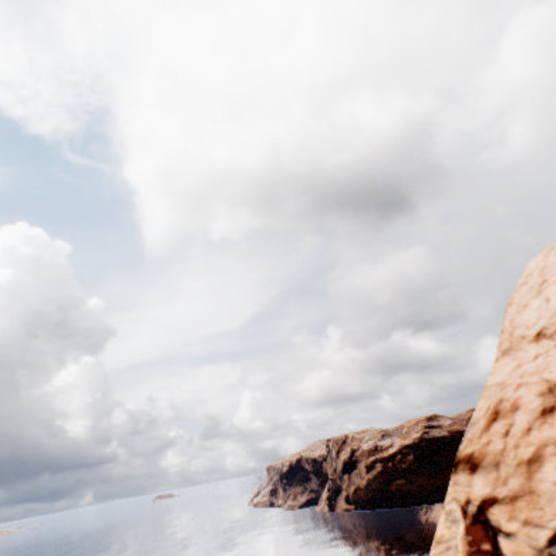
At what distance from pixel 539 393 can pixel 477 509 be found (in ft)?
32.6

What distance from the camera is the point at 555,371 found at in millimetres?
34511

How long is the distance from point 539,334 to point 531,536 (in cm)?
1539

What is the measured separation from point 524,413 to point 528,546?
9.40 m

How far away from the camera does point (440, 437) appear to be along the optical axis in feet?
251

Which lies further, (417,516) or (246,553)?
(417,516)

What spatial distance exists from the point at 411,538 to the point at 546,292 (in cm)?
3849

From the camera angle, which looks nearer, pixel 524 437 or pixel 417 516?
pixel 524 437

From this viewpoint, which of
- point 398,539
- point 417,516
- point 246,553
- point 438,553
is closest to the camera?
point 438,553

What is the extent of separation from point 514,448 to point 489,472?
2.59 metres

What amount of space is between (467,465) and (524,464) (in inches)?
172

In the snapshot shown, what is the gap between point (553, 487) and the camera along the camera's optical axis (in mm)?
30243

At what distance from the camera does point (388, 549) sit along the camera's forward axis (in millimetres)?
53410

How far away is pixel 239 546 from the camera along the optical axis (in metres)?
71.9

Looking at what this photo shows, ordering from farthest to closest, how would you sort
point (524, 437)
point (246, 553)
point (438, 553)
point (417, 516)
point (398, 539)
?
1. point (417, 516)
2. point (246, 553)
3. point (398, 539)
4. point (524, 437)
5. point (438, 553)

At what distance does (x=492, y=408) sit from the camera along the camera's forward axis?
36300 mm

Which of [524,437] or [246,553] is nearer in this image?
[524,437]

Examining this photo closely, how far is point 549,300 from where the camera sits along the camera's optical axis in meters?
37.9

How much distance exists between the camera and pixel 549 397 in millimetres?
33698

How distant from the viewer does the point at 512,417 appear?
1371 inches

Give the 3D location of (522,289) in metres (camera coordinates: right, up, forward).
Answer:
(21.30, -1.44, 41.16)

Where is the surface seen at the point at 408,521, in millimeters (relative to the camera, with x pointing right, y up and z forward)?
(20627, -38987, 68625)

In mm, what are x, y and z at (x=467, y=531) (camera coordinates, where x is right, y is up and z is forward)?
(13513, -18358, 31149)
